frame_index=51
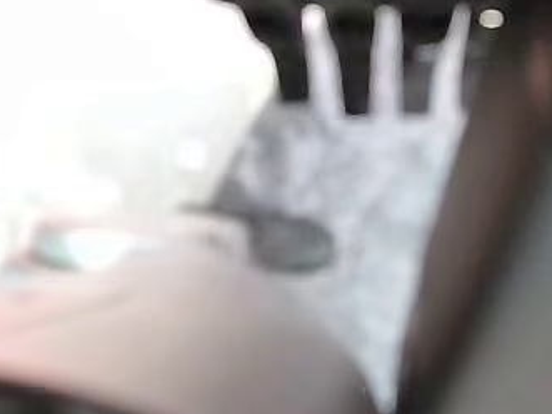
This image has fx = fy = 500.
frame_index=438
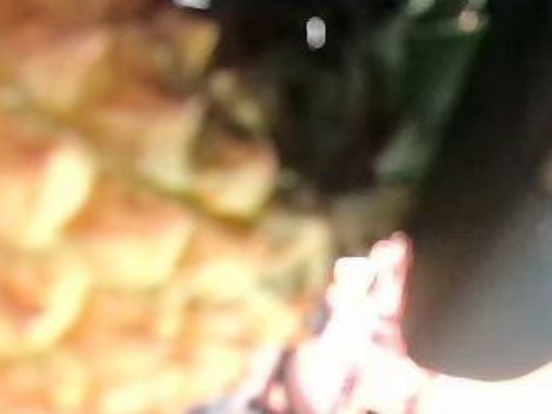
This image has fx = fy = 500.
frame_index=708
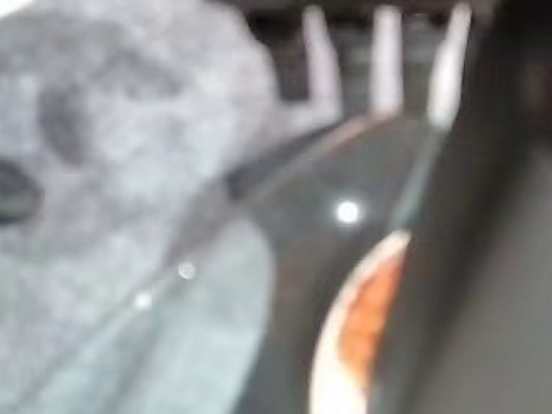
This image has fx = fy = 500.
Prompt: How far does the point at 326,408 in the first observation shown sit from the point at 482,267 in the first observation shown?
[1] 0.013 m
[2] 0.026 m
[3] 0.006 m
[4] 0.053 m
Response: [4]

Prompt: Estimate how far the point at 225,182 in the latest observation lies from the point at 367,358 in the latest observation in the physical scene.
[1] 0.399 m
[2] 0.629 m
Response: [1]

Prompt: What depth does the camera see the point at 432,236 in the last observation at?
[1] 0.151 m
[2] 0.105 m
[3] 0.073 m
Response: [3]

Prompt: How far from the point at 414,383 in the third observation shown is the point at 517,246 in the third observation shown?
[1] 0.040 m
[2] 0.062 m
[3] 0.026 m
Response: [1]

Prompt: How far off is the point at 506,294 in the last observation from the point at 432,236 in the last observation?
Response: 0.014 m

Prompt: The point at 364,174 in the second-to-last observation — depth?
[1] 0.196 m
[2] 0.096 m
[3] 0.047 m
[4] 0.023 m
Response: [2]

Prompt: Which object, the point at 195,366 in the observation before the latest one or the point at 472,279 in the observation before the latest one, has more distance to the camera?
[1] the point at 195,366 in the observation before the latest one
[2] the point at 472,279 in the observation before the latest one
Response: [1]

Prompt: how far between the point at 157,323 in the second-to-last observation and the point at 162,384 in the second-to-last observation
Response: 0.015 m

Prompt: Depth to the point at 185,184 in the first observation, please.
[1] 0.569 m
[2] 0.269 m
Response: [1]

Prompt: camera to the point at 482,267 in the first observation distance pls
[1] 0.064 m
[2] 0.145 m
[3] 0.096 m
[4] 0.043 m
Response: [1]

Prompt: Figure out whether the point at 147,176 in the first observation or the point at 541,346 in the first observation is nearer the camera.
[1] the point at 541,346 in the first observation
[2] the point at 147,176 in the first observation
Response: [1]

